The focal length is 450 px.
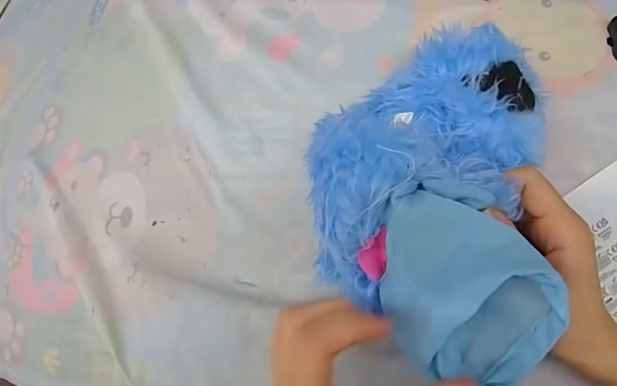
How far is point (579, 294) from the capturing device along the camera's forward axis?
0.637 ft

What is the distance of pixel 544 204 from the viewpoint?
20.2 cm

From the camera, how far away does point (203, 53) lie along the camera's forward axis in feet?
1.421

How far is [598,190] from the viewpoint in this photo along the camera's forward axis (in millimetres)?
286

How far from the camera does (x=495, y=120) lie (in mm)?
268

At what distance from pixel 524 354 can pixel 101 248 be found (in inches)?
14.17

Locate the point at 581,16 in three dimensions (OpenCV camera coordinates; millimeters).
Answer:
(244, -168, 336)

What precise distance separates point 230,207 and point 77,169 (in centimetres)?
19.9

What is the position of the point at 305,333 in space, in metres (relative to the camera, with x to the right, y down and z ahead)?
(-0.002, 0.057, 0.178)

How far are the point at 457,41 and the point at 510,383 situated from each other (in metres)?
0.225

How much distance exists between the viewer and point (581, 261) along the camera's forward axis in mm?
195

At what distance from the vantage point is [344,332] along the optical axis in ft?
0.585

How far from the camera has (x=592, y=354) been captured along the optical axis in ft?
0.636

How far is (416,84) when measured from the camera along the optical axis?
30.8 centimetres

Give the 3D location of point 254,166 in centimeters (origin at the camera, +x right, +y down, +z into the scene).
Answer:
(-4.5, -2.2, 37.5)
